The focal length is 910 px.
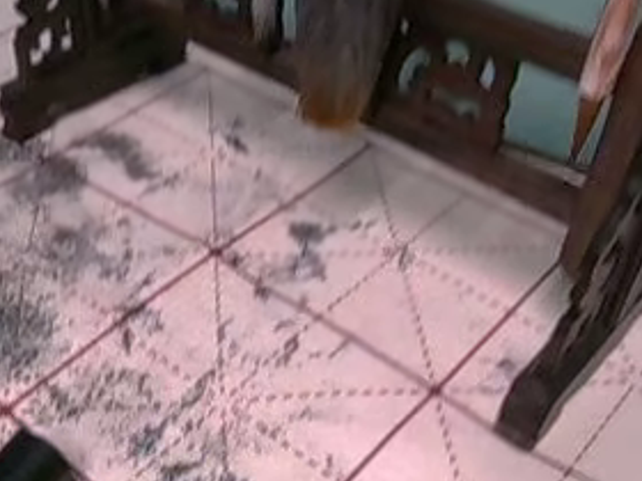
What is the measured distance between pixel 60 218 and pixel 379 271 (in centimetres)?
12.6

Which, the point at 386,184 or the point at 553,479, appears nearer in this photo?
the point at 553,479

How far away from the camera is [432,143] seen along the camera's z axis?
311mm

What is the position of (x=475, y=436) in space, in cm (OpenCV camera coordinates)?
(4.9, 6.2, 28.4)

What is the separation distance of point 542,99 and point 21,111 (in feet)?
0.708

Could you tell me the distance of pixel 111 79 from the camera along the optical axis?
41.8 cm

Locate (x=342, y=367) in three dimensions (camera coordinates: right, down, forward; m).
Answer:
(0.007, 0.043, 0.303)

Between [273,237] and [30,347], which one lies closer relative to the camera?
[30,347]

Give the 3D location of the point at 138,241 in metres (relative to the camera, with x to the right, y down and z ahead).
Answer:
(-0.070, 0.001, 0.346)

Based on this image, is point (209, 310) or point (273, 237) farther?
point (273, 237)

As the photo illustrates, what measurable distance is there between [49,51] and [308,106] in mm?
147

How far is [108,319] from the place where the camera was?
1.025 ft

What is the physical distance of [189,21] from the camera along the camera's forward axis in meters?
0.361

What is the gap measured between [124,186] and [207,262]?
59 mm

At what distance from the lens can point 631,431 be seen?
0.289 metres

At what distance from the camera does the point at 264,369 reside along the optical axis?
300 mm

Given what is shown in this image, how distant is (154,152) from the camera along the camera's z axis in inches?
15.42

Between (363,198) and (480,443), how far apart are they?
128 millimetres

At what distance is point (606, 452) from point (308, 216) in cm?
14.6

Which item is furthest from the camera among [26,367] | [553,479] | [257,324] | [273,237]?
[273,237]

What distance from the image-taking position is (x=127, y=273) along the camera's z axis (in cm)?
33.1

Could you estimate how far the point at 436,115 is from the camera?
308 millimetres

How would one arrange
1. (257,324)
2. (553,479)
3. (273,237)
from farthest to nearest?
(273,237)
(257,324)
(553,479)
